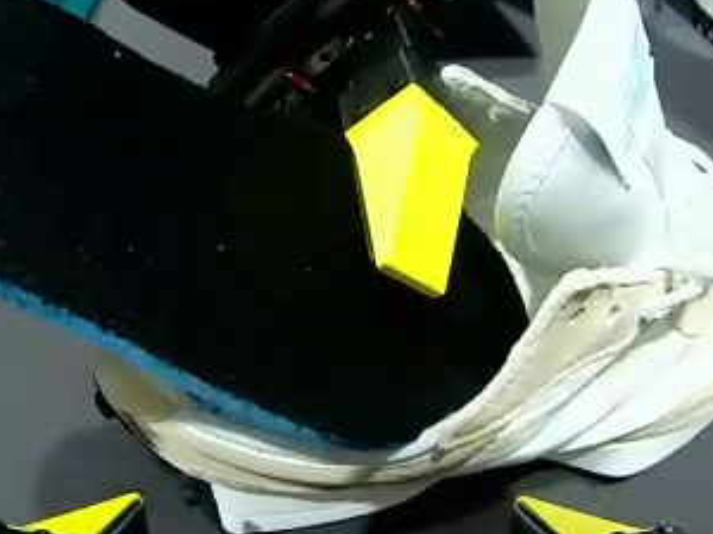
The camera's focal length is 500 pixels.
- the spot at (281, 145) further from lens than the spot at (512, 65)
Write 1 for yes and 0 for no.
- 0
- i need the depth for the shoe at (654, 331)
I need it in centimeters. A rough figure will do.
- approx. 13 centimeters
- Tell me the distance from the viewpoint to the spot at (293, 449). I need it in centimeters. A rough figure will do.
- approx. 11 centimeters
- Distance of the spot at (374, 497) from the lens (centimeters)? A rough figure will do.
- approx. 15 centimeters
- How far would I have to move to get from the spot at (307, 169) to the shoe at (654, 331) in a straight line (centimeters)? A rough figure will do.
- approx. 11 centimeters
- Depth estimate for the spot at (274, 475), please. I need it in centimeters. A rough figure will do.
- approx. 12 centimeters
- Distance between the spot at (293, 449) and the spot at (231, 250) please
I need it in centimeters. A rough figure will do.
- approx. 5 centimeters
